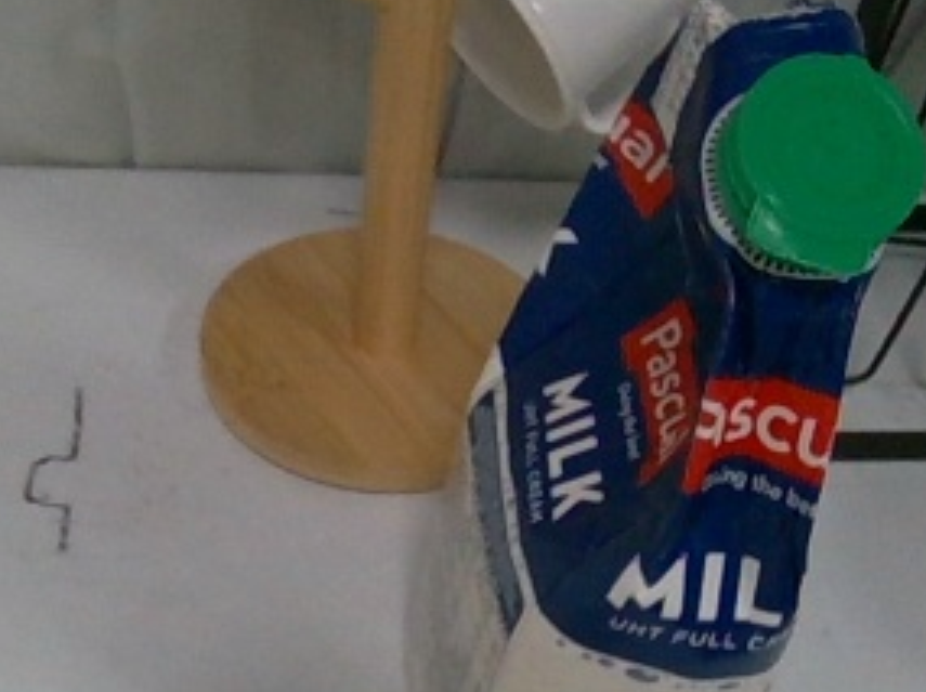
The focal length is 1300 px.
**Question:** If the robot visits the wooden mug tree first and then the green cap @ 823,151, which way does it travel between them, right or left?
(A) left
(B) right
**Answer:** (B)

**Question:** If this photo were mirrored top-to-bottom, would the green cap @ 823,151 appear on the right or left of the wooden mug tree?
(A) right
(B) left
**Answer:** (A)

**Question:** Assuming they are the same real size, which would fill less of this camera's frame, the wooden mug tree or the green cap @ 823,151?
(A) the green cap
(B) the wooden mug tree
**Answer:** (B)

